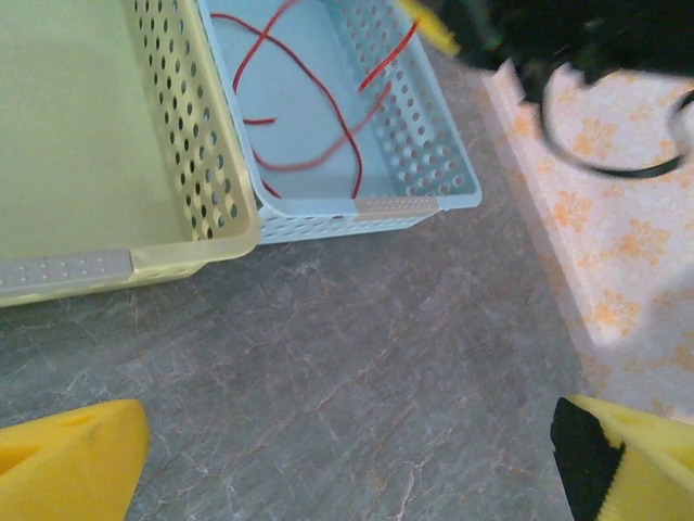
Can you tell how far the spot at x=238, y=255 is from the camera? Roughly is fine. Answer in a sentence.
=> From the lens, the spot at x=238, y=255 is about 20 centimeters away.
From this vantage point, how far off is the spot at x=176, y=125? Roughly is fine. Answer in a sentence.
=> From the lens, the spot at x=176, y=125 is about 27 centimeters away.
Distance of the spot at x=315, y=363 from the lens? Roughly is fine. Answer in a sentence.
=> Relative to the camera, the spot at x=315, y=363 sits at a depth of 30 centimeters.
